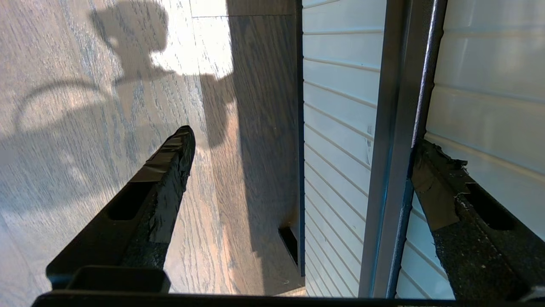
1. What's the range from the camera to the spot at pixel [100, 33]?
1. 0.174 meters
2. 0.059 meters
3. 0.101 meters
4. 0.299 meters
4
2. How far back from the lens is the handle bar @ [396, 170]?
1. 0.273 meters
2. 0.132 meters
2
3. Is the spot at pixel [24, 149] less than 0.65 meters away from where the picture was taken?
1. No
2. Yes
2
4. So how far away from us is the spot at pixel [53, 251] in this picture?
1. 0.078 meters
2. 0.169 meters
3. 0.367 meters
3
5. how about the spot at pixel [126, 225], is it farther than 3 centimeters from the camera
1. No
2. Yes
2
